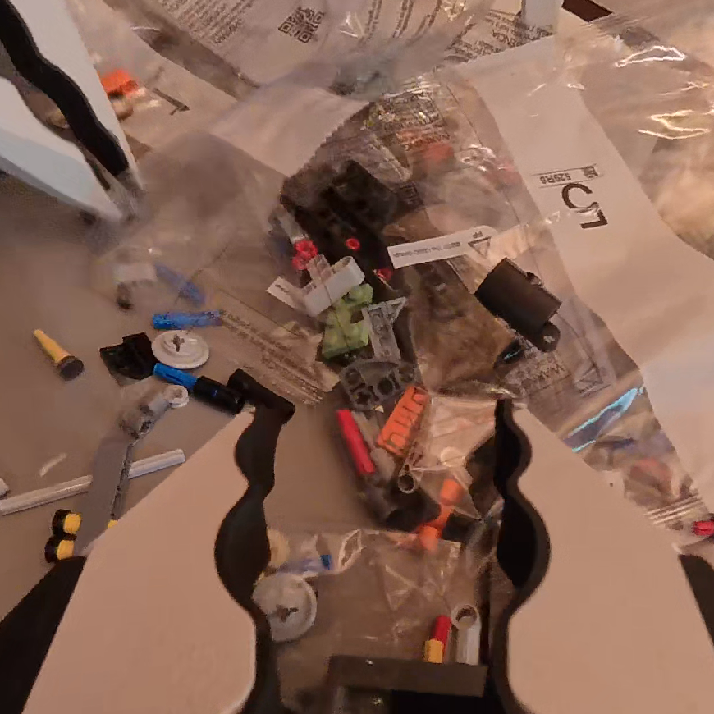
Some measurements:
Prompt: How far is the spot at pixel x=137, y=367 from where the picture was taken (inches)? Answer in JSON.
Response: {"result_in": 9}

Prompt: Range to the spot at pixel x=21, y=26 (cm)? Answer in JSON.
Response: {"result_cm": 24}

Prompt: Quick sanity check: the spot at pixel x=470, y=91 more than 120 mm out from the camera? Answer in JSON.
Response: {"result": true}

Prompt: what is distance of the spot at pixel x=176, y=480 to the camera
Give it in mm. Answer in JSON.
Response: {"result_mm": 106}

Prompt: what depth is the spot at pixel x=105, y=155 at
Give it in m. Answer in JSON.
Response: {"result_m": 0.26}

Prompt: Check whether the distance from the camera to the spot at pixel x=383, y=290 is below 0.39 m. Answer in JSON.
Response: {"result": true}

